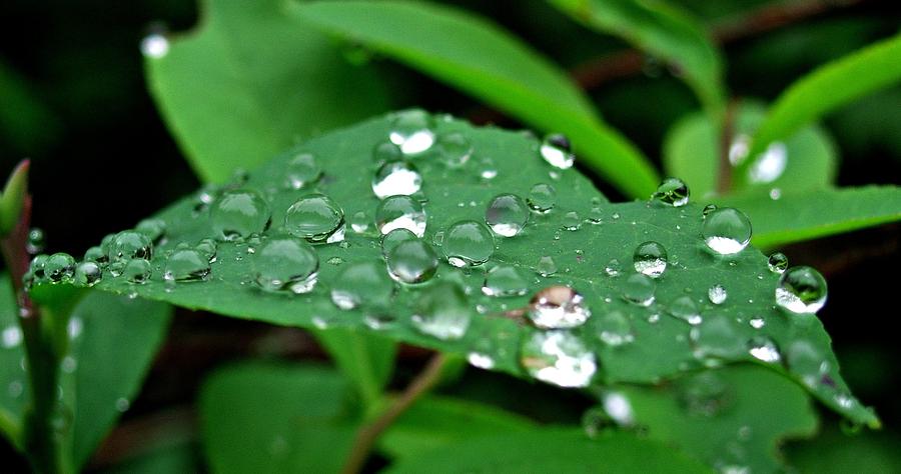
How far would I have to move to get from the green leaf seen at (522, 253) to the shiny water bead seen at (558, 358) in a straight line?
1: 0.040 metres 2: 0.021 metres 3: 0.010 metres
3
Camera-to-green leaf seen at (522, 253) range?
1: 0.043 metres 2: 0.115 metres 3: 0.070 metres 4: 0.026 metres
3
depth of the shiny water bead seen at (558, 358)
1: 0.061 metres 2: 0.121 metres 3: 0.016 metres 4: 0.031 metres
1
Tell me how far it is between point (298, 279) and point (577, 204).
0.020 metres
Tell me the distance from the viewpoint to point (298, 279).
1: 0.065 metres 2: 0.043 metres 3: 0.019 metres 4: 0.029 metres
1
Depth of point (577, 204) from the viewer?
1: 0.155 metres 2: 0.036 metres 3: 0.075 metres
3
